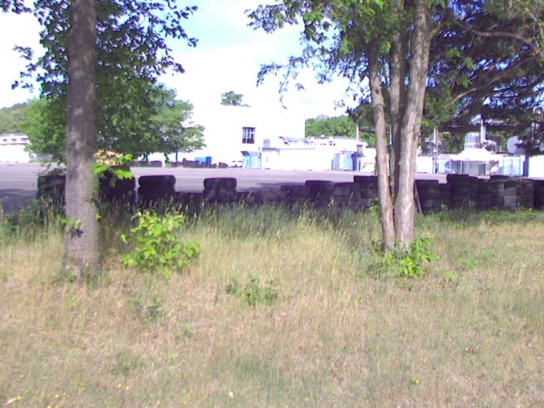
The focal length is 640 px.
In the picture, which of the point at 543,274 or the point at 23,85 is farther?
the point at 23,85

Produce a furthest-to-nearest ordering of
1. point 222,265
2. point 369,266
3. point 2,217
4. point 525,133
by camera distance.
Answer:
point 525,133 → point 2,217 → point 369,266 → point 222,265

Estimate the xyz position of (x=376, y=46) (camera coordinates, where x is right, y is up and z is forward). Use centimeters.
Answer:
(121, 175, 734)

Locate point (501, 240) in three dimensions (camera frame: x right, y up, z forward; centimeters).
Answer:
(320, -48, 896)

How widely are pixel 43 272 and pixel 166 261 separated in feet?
3.71

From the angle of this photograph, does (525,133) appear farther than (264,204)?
Yes

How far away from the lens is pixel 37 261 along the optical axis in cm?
691

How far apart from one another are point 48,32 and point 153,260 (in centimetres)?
229

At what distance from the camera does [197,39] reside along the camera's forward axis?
23.7 feet

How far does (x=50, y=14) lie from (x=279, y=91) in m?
3.09

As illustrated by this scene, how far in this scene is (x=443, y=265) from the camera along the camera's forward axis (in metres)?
7.58

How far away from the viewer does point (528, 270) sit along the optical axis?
23.3 feet

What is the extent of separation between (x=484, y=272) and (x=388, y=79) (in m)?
2.42

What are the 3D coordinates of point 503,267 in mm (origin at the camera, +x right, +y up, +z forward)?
(2634, -691, 7339)

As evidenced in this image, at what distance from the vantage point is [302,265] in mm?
6961

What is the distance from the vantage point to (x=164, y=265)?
244 inches

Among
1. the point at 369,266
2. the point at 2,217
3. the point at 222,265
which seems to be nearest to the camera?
the point at 222,265

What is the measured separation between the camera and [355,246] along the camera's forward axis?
7.90 meters

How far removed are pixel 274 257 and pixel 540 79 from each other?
1144 cm

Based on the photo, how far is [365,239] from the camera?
8536 millimetres

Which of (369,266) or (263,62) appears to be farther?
(263,62)

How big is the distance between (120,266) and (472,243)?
511cm

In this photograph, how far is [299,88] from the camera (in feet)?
27.7
